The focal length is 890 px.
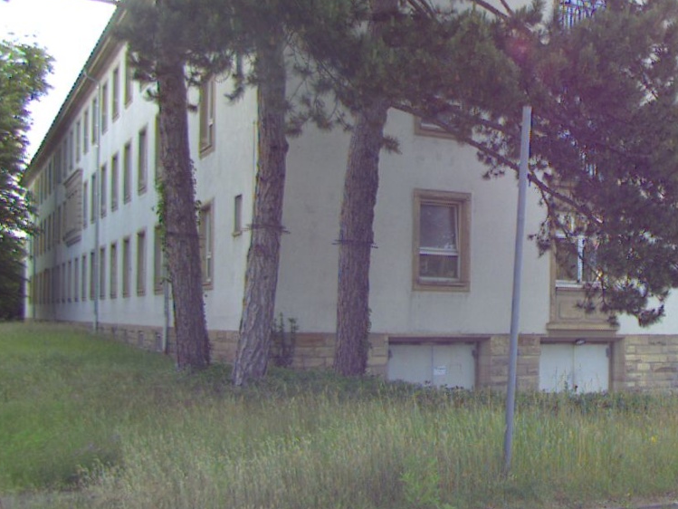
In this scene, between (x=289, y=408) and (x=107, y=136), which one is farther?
(x=107, y=136)

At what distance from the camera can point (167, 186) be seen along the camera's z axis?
15526 millimetres

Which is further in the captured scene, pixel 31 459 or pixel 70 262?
pixel 70 262

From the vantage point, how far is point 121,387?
13.1m

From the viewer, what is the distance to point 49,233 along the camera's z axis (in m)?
58.3

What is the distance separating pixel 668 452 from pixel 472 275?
1388 cm

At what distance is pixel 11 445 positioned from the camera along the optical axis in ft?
27.4

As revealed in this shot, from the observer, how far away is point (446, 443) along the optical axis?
6771 mm

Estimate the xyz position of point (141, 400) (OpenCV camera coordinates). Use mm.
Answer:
(-2490, 1811, 11777)

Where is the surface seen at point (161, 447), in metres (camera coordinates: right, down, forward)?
(-1.40, 1.50, 7.31)

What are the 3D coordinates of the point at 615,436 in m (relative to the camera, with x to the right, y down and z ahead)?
(2.55, 1.61, 7.89)

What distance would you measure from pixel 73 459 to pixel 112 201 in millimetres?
31212

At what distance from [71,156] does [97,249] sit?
10044 mm

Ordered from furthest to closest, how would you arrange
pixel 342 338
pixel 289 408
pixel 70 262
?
1. pixel 70 262
2. pixel 342 338
3. pixel 289 408

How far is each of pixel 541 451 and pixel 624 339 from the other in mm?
16846

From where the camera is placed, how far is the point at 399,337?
20.8 metres

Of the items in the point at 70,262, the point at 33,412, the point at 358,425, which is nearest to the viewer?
the point at 358,425

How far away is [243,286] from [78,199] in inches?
1376

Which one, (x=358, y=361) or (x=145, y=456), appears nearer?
(x=145, y=456)

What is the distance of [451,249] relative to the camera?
2119cm

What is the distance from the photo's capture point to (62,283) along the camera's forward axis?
53.1 m

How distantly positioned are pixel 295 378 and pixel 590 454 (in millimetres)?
5842

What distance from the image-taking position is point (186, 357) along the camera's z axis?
15587mm
